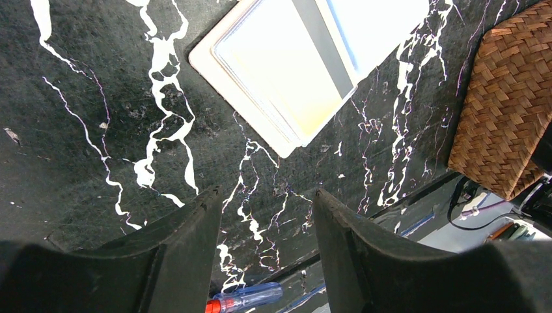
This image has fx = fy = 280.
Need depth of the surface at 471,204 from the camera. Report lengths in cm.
50.6 cm

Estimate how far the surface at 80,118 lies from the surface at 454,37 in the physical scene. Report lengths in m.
0.296 m

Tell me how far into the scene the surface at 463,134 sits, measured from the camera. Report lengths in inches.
13.0 in

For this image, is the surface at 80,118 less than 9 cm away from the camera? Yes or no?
no

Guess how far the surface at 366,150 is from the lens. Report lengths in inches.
10.7 in

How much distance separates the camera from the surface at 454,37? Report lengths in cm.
24.9 cm

